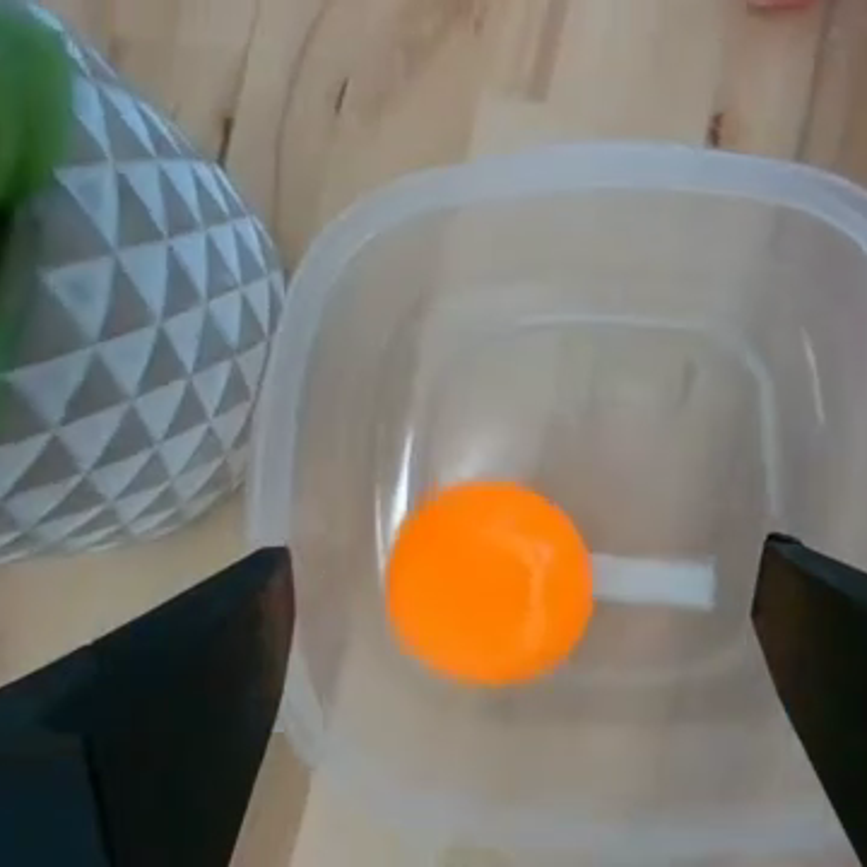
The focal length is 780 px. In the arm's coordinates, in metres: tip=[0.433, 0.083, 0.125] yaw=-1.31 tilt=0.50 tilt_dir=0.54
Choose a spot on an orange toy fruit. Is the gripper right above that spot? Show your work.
Orange toy fruit: pixel (490, 576)
Spot straight below the gripper: (537, 565)
Gap right in the image ≈ -0.011 m
Gap up in the image ≈ -0.003 m
Image right, in the arm's axes = (cos(yaw), sin(yaw)) = (cos(-1.31), sin(-1.31)) = (0.258, -0.966)
Image up, in the arm's axes = (-sin(yaw), cos(yaw)) = (0.966, 0.258)
Move = gap right × image right + gap up × image up = -0.011 × (0.258, -0.966) + (-0.003) × (0.966, 0.258) = (-0.006, 0.010) m
Goal = tip + move = (0.433, 0.083) + (-0.006, 0.010) = (0.427, 0.093) m
Distance to move = √((-0.006)² + 0.010²) = 0.012 m
Lined up (within 0.02 m)? 0.012 < 0.02, so yes
